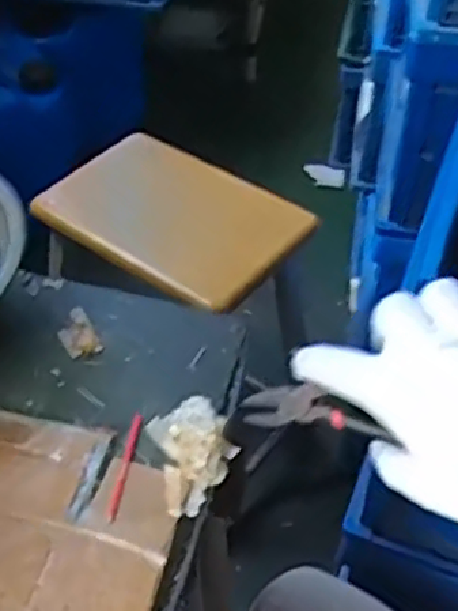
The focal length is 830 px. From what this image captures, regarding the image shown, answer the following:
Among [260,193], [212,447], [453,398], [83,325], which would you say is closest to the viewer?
[453,398]

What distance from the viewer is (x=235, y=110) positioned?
204.9cm

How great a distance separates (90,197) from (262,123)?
1106 millimetres

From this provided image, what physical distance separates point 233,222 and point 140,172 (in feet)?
0.468

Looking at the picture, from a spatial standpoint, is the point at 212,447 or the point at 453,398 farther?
the point at 212,447

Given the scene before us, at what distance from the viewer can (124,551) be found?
0.403m

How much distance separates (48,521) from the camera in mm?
413

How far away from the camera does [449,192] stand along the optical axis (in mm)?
627

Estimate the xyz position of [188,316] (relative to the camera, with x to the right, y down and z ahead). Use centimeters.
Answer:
(-2.6, 0.7, 51.6)

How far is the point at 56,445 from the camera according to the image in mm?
444

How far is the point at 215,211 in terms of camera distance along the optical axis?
3.468 ft

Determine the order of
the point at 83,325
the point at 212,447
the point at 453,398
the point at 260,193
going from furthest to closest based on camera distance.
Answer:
the point at 260,193, the point at 83,325, the point at 212,447, the point at 453,398

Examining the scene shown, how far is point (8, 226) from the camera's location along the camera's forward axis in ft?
1.599

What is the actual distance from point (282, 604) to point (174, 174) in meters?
0.596

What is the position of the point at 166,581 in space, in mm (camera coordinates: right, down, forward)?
(-30, 133, 399)

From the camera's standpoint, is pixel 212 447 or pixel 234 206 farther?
pixel 234 206

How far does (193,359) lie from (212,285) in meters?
0.528

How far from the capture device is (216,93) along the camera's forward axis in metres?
2.026

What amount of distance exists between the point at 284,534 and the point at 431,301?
86.3 cm

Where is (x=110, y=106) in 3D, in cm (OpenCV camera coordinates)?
(-25.1, -42.2, 174.4)

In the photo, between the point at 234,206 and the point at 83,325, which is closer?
the point at 83,325

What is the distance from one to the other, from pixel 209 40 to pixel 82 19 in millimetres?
453

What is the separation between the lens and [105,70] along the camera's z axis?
1.685 meters
